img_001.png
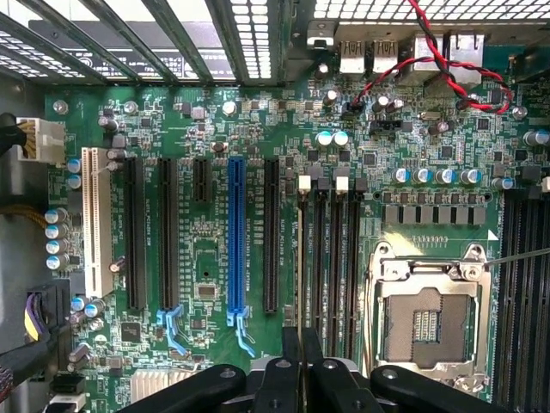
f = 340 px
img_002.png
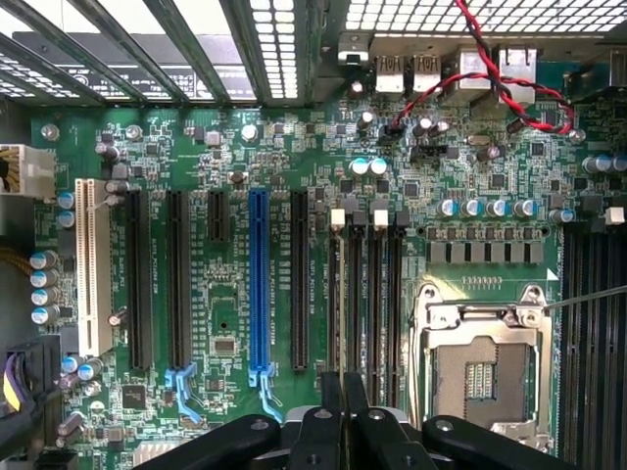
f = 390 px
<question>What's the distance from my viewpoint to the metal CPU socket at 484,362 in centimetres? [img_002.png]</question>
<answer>It's 20.4 cm away.</answer>
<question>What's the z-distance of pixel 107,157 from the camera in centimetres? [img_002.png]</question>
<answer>Its depth is about 19.3 cm.</answer>
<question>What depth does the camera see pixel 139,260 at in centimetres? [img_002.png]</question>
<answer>The camera is 19.6 cm from pixel 139,260.</answer>
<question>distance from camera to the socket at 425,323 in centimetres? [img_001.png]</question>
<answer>The depth is 20.8 cm.</answer>
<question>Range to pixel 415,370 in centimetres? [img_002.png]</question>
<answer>Estimated at 20.4 cm.</answer>
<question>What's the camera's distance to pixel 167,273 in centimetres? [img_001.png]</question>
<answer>I'd estimate 20.4 cm.</answer>
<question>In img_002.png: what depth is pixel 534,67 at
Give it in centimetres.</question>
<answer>Around 17.0 cm.</answer>
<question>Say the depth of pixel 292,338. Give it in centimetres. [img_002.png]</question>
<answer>About 20.1 cm from the camera.</answer>
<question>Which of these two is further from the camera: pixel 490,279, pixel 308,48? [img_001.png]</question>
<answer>Pixel 490,279 is farther.</answer>
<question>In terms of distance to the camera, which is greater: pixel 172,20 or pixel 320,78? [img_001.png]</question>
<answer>Looks like pixel 320,78.</answer>
